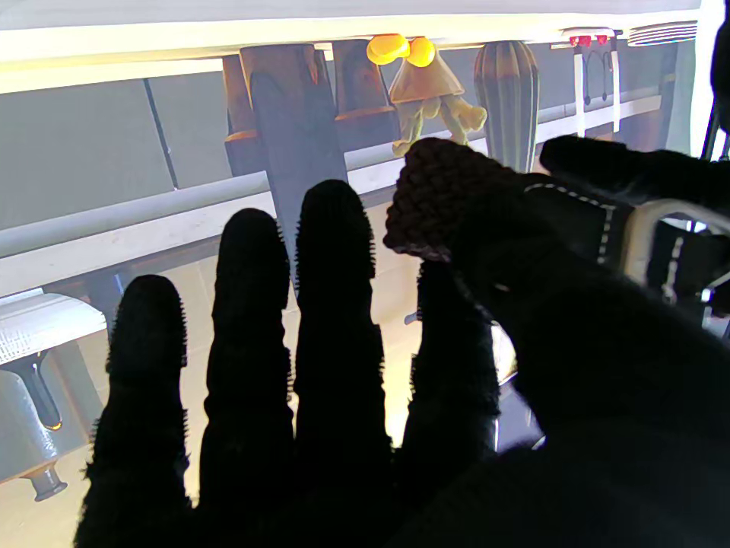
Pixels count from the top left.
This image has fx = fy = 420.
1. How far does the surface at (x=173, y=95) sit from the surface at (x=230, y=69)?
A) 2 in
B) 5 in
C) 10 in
A)
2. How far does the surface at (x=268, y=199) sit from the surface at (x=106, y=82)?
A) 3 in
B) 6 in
B)
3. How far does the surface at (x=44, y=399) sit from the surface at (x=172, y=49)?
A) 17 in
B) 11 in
B)
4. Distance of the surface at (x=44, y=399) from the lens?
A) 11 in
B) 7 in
A)
